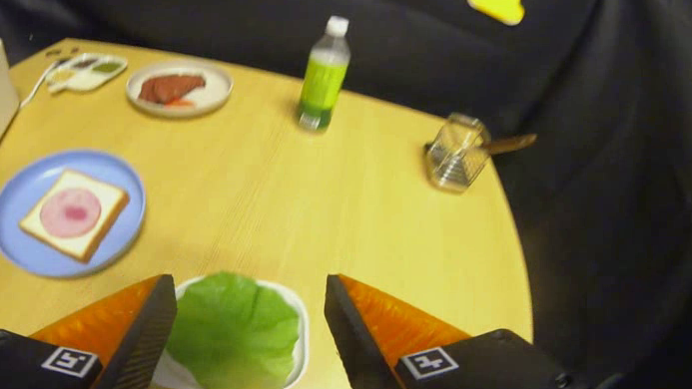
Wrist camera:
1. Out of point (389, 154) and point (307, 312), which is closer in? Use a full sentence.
Looking at point (389, 154) and point (307, 312), the camera sits closer to point (307, 312).
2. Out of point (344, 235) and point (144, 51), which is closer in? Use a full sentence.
Looking at point (344, 235) and point (144, 51), the camera sits closer to point (344, 235).
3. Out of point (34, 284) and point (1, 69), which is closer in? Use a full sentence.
Looking at point (34, 284) and point (1, 69), the camera sits closer to point (34, 284).
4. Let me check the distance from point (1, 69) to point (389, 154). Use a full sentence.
The distance from point (1, 69) to point (389, 154) is 27.4 inches.
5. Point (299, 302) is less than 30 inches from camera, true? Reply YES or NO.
YES.
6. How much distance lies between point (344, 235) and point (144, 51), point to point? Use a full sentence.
The real-world distance between point (344, 235) and point (144, 51) is approximately 27.9 inches.
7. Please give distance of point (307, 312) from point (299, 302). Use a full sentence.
Between point (307, 312) and point (299, 302), the distance is 0.6 inches.
